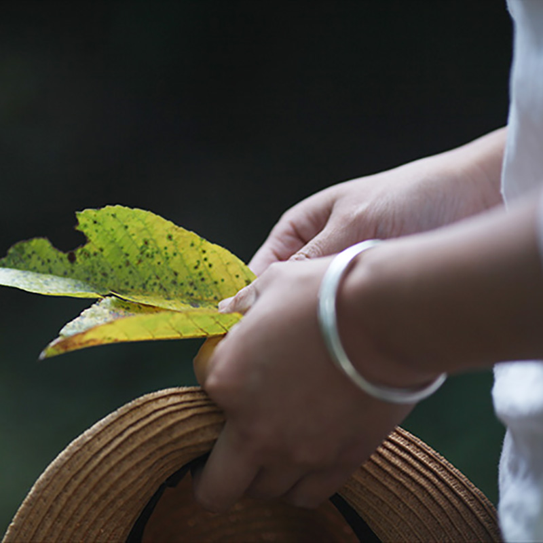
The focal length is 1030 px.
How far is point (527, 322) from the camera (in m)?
0.360
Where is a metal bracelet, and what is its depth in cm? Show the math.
Pixel: (335, 340)
Edges: (327, 269), (394, 402)
Size in the image = √((394 − 327)² + (402 − 269)²) = 149 px
True size ≈ 5.6 cm
Depth = focal length × true size ÷ size in the image = 1030 × 5.6 ÷ 149 = 38.7 cm
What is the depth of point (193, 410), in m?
0.439
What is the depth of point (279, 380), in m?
0.395
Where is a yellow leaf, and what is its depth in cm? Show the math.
Pixel: (136, 326)
Edges: (44, 349), (239, 316)
Size in the image = √((239 − 44)² + (349 − 316)²) = 198 px
True size ≈ 8.3 cm
Depth = focal length × true size ÷ size in the image = 1030 × 8.3 ÷ 198 = 43.2 cm
